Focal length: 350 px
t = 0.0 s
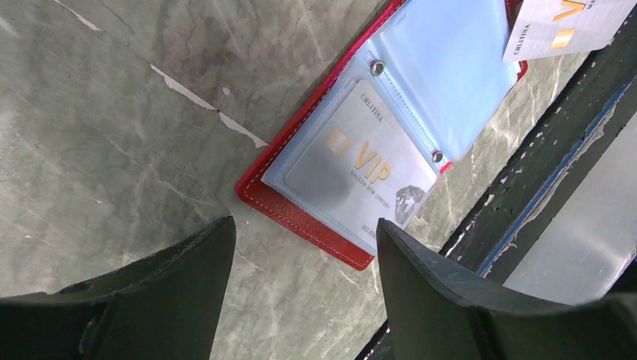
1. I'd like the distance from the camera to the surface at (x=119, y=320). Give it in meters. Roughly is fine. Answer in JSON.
{"estimate_m": 0.06}
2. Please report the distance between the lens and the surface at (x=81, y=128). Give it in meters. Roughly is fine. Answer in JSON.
{"estimate_m": 0.11}
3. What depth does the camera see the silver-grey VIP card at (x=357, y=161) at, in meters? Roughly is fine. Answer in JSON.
{"estimate_m": 0.16}
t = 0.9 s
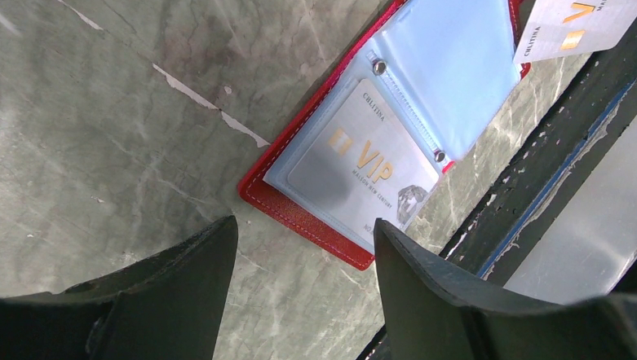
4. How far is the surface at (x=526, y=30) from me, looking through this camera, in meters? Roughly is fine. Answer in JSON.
{"estimate_m": 0.18}
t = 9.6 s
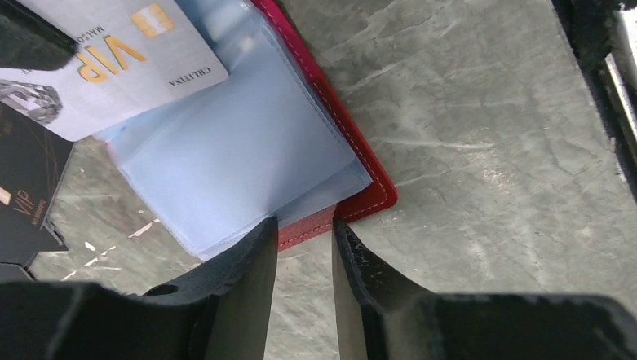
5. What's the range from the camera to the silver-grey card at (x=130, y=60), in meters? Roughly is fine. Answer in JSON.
{"estimate_m": 0.12}
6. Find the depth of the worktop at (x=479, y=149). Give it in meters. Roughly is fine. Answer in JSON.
{"estimate_m": 0.12}
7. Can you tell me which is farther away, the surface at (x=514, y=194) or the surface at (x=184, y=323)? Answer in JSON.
{"estimate": "surface at (x=514, y=194)"}
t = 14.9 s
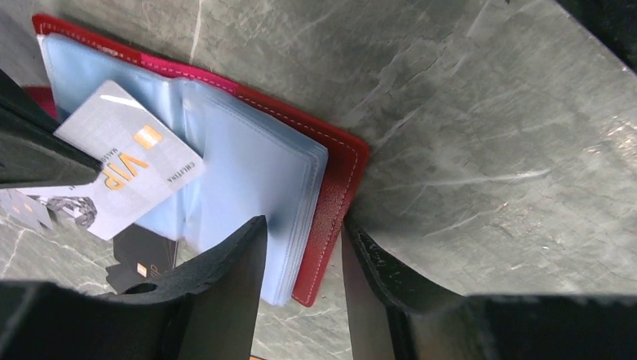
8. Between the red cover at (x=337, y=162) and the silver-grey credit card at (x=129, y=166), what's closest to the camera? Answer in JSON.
{"estimate": "red cover"}
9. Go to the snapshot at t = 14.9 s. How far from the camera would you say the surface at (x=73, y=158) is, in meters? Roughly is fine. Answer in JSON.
{"estimate_m": 0.15}
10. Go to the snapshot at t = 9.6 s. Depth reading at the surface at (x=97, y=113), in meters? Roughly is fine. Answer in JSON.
{"estimate_m": 0.14}
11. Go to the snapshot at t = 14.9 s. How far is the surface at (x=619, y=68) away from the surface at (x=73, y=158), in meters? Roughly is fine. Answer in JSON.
{"estimate_m": 0.20}
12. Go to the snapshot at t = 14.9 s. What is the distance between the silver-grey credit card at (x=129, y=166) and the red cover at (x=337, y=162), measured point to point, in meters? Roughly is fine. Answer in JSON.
{"estimate_m": 0.10}
